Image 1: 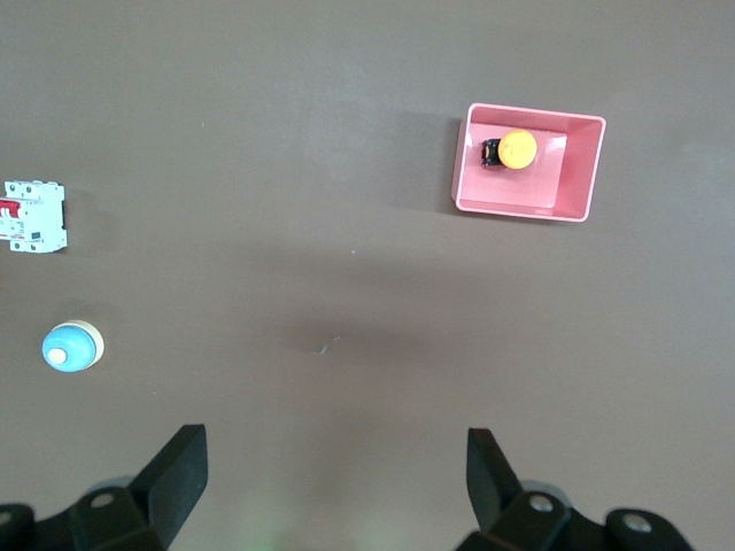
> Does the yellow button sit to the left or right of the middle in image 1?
right
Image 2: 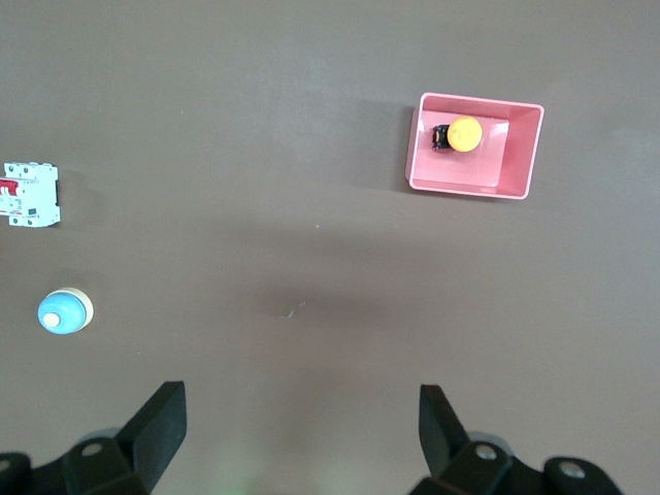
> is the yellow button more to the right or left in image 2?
right
